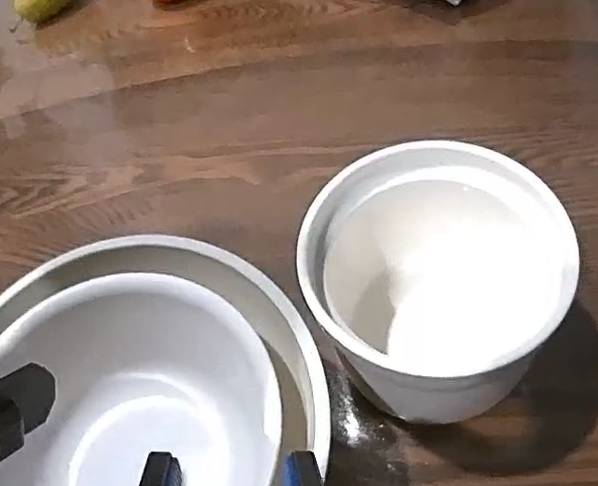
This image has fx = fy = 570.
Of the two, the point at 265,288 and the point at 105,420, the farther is the point at 105,420.
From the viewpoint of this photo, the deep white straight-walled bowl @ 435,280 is 21.1 cm away.
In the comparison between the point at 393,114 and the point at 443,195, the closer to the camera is the point at 443,195.
